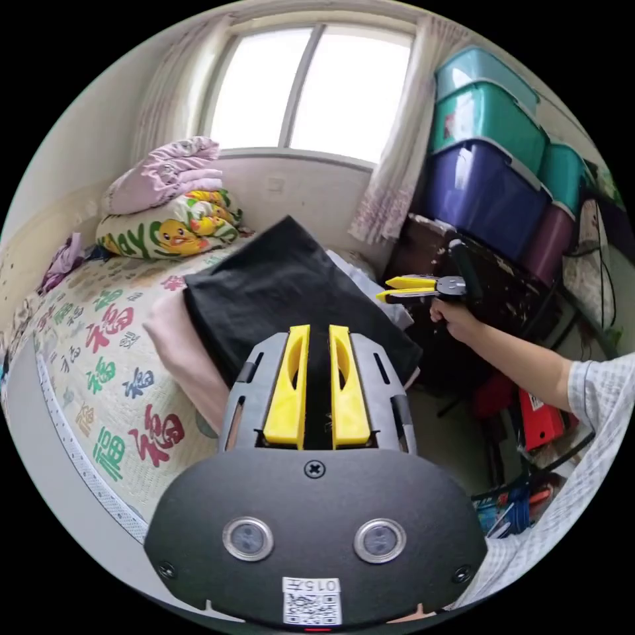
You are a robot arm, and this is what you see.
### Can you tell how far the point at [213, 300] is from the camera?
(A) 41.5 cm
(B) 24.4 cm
(B)

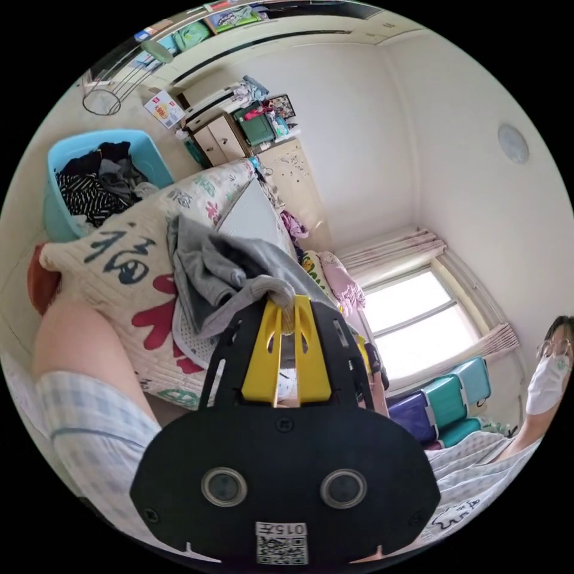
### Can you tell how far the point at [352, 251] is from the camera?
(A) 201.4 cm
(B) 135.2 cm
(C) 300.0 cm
(C)

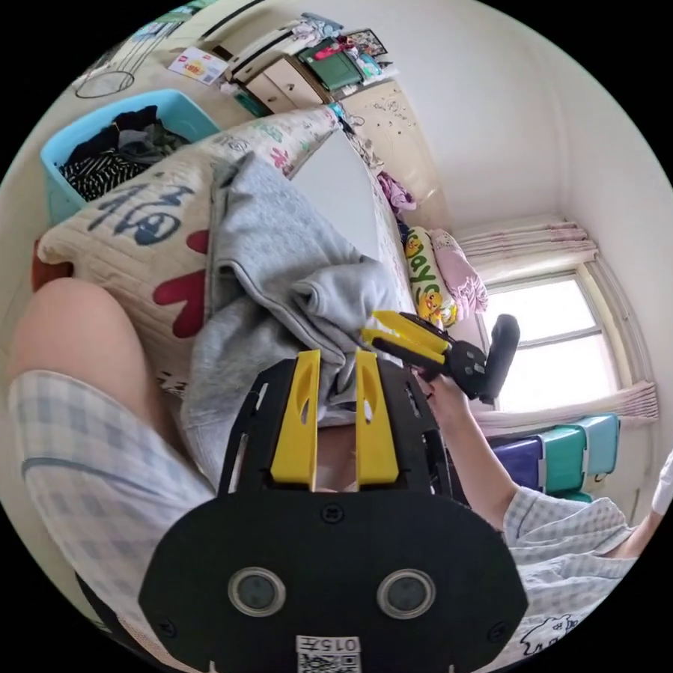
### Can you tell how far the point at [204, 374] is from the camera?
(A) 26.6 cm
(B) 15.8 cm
(B)

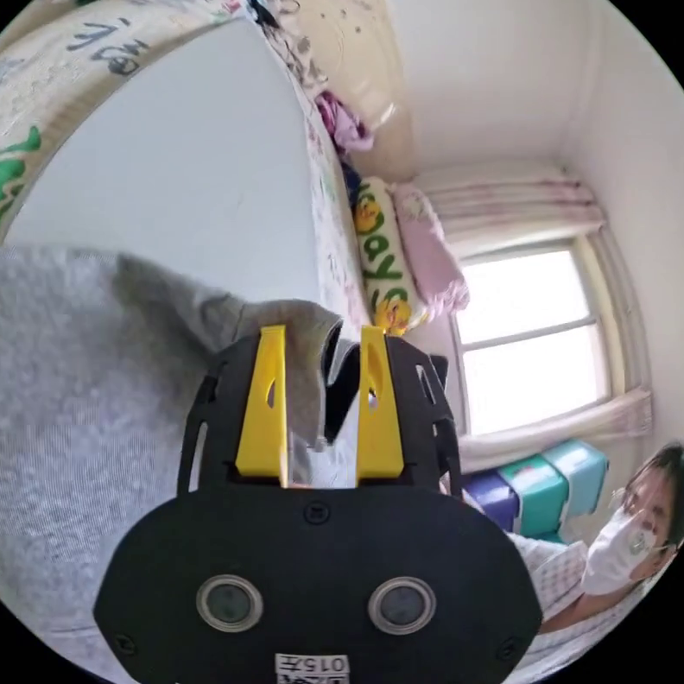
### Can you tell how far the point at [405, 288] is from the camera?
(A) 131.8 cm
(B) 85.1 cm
(A)

